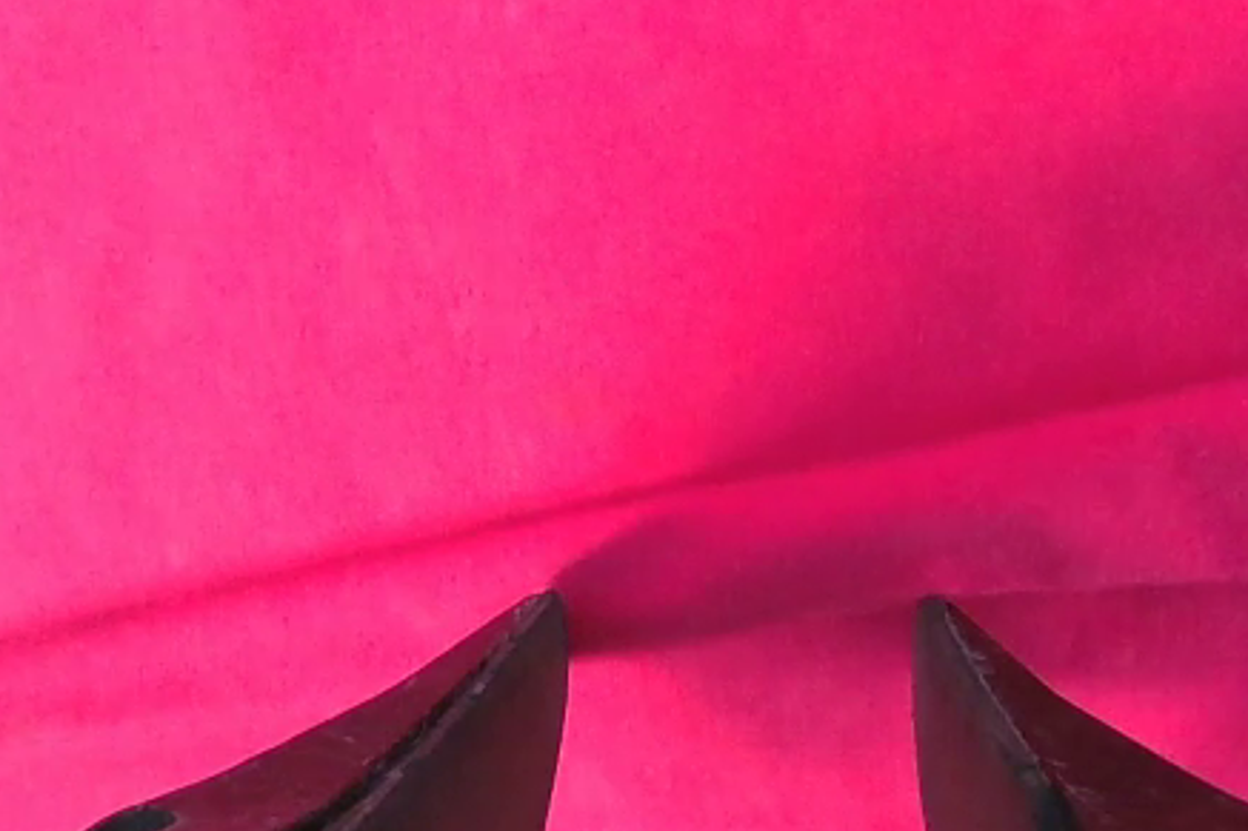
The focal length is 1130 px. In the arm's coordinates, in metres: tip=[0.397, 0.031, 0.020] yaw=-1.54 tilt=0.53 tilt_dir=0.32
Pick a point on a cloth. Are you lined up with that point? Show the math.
Cloth: at (752, 178)
Going straight down, the gripper lands at: (742, 606)
Error right in the picture ≈ 0.002 m
Error up in the picture ≈ 0.057 m
Picture right, in the arm's axes = (cos(yaw), sin(yaw)) = (cos(-1.54), sin(-1.54)) = (0.031, -1.000)
Picture up, in the arm's axes = (-sin(yaw), cos(yaw)) = (1.000, 0.031)
Move = error right × picture right + error up × picture up = 0.002 × (0.031, -1.000) + 0.057 × (1.000, 0.031) = (0.057, 0.000) m
New position = tip + move = (0.397, 0.031) + (0.057, 0.000) = (0.454, 0.031) m
Distance to move = √(0.057² + 0.000²) = 0.057 m
Lined up (within 0.02 m)? 0.057 ≥ 0.02, so no
